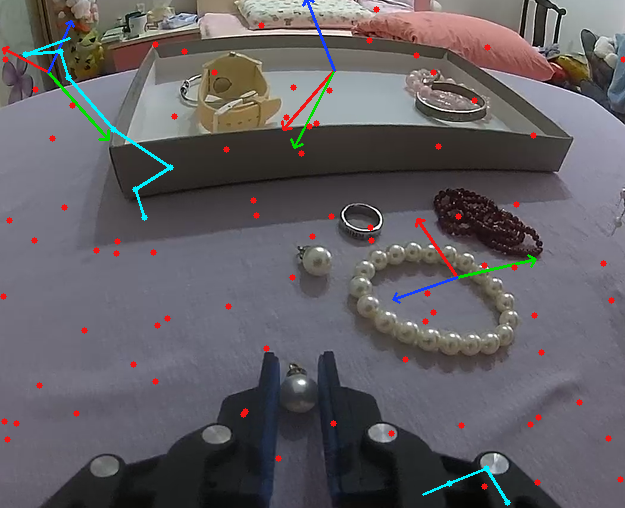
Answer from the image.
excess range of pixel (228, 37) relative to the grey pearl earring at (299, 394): 8 inches.
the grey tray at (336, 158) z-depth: 8 inches.
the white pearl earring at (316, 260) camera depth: 6 inches.
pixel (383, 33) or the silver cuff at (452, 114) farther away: Pixel (383, 33).
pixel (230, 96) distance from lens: 11 inches.
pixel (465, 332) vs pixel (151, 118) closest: Pixel (465, 332).
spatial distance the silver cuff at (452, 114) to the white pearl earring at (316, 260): 8 inches.
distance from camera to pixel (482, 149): 9 inches.
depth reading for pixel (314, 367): 5 inches.
